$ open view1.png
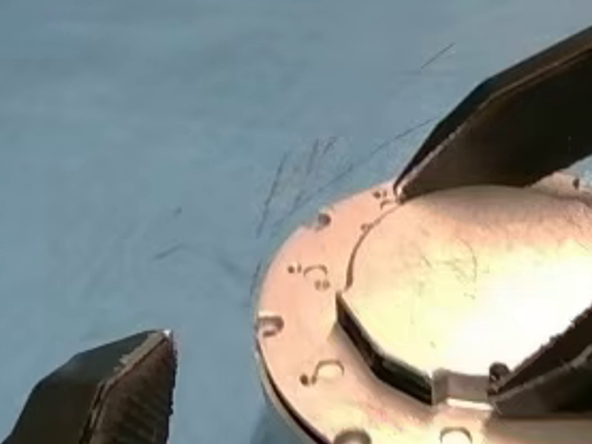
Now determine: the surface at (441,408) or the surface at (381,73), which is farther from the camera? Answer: The surface at (381,73).
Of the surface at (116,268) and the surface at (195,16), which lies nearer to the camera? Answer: The surface at (116,268).
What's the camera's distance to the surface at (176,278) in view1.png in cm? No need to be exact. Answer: Around 24 cm.
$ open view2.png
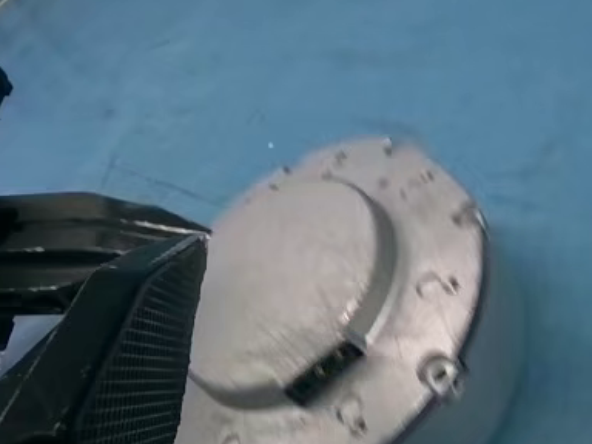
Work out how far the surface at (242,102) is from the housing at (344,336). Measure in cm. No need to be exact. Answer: Around 19 cm.
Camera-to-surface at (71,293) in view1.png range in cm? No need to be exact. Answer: Around 24 cm.
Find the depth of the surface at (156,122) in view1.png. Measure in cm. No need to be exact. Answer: Around 31 cm.
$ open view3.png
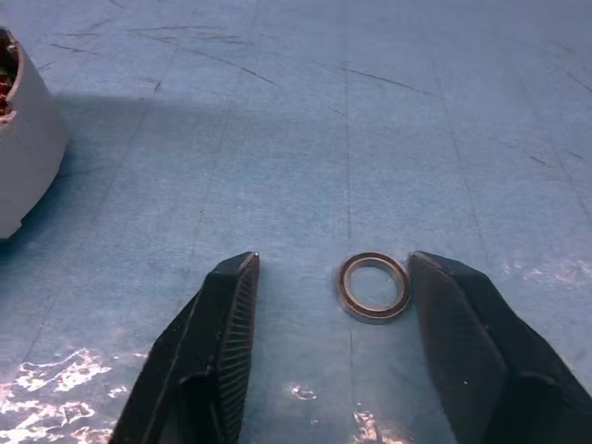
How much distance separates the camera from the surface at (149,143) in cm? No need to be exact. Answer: Around 14 cm.
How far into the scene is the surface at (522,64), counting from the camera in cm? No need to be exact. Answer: Around 18 cm.
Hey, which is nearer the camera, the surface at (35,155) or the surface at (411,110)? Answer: The surface at (35,155).
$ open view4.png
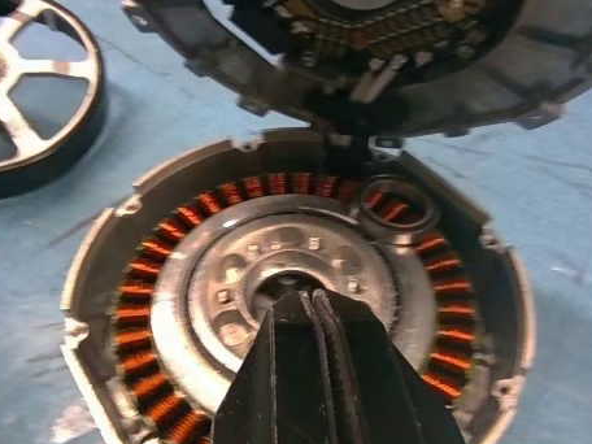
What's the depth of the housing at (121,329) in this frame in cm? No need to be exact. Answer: Around 10 cm.
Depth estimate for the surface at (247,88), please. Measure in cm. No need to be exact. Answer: Around 12 cm.
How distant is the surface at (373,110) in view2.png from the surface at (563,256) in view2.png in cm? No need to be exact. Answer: Around 11 cm.
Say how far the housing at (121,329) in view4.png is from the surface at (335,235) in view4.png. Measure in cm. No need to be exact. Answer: Around 5 cm.
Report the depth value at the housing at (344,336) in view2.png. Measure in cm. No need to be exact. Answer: Around 13 cm.
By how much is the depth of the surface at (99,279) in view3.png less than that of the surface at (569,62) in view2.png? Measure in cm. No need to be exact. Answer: 11 cm.
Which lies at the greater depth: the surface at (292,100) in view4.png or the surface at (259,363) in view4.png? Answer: The surface at (292,100) in view4.png.
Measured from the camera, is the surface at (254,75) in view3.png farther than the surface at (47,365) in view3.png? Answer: Yes.
